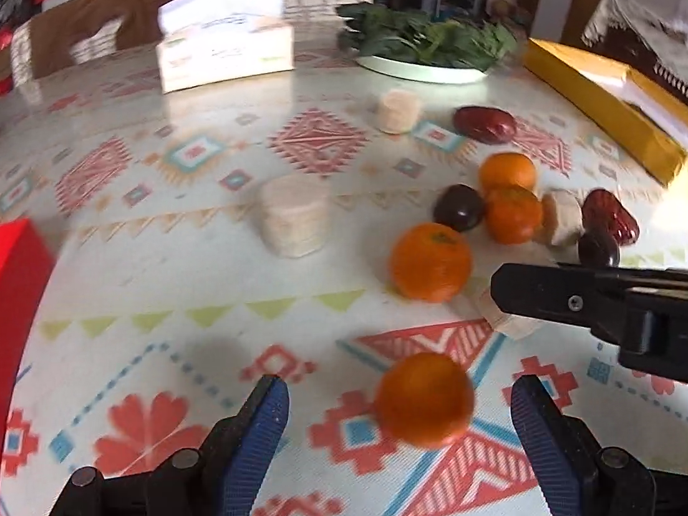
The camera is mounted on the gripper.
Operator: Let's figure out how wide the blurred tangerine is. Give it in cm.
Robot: Approximately 3.4 cm.
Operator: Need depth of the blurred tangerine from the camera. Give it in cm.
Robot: Approximately 11.9 cm.
